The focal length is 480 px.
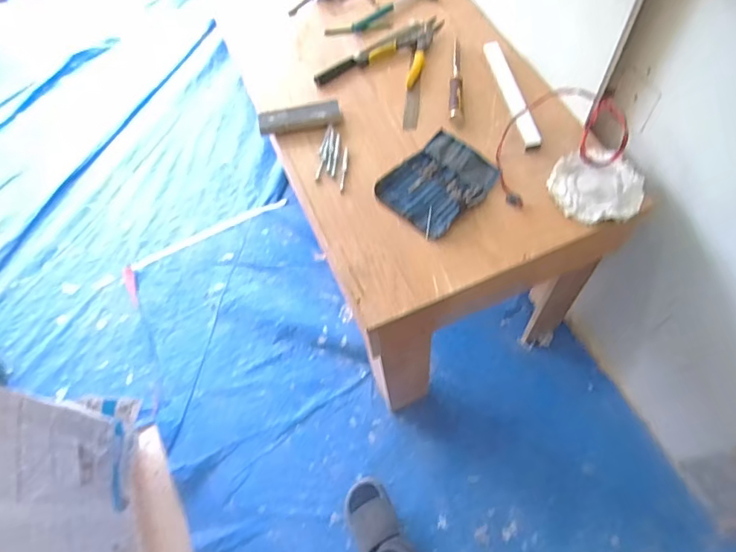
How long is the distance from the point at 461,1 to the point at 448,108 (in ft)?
1.387

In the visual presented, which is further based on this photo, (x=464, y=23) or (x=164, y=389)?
(x=164, y=389)

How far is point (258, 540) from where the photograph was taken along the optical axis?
124.2cm

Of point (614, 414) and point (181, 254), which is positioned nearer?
point (614, 414)

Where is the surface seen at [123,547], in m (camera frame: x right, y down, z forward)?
(-0.539, 0.605, 1.121)

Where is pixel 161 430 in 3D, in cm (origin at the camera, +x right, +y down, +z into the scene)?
(-56.6, 42.6, 138.3)

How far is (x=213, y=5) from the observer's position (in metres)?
2.332

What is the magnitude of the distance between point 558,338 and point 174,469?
1.138m

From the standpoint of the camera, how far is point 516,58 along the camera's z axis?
3.530ft

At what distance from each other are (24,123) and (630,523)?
252.7 centimetres

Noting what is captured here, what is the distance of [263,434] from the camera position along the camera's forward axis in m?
1.374

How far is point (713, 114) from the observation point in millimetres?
782

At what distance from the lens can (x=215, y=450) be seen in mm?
1352

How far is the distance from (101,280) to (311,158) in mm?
1030

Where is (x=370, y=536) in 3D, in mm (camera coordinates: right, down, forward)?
(10, 623, 1159)

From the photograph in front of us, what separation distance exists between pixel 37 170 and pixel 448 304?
178.7cm

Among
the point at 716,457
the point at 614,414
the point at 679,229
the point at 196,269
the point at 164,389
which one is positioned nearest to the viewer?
the point at 679,229

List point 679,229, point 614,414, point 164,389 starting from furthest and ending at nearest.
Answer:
point 164,389 → point 614,414 → point 679,229

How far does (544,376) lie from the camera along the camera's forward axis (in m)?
1.364

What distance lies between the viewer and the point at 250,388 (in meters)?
1.441

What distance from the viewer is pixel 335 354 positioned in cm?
146.7

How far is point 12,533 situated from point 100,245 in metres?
1.091
